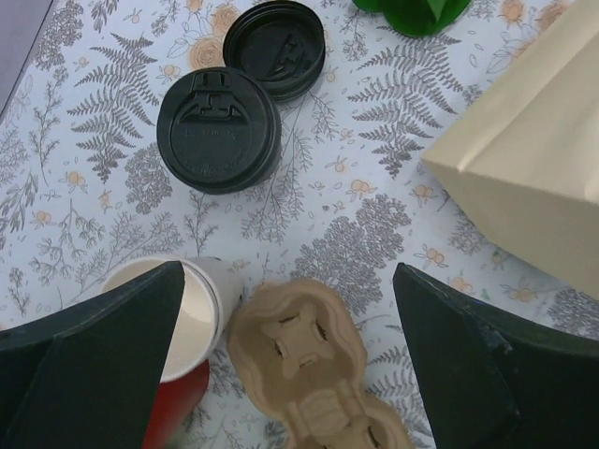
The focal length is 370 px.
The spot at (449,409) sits 99 millimetres from the camera.
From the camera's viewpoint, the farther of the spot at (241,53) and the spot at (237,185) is the spot at (241,53).
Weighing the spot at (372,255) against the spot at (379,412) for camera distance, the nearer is the spot at (379,412).
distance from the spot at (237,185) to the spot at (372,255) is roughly 161 millimetres
